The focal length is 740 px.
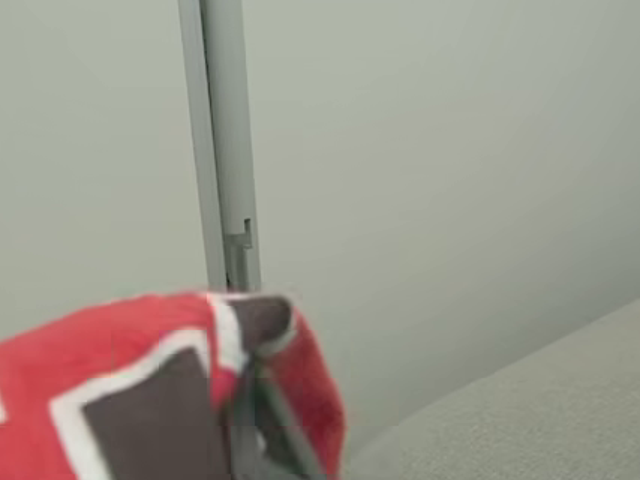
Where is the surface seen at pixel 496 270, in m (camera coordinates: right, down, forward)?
(0.271, 0.050, 1.189)

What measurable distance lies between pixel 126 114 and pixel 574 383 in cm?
48.8

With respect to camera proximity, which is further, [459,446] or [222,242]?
[222,242]

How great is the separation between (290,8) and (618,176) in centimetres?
81.4

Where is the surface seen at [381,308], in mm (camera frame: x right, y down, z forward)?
(83, 93, 1013)

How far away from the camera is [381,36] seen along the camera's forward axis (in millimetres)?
926

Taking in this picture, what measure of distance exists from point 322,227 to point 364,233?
0.078 m

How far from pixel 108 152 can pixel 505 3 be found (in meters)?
0.641

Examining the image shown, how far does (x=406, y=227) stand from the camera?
1020 mm

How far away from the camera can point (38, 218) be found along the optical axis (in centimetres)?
64.5

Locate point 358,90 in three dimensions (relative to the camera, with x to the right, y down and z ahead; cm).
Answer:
(4.4, -17.7, 91.6)

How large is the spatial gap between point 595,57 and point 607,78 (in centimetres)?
5.6

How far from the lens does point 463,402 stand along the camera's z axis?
2.311ft

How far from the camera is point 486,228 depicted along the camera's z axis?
1.150m

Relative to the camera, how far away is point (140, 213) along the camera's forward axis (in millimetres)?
724

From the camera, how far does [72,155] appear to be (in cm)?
66.3

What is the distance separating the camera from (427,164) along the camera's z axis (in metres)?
1.028

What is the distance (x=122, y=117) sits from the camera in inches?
27.42

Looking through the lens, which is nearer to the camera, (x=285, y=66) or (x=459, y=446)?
(x=459, y=446)

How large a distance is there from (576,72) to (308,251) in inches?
23.47
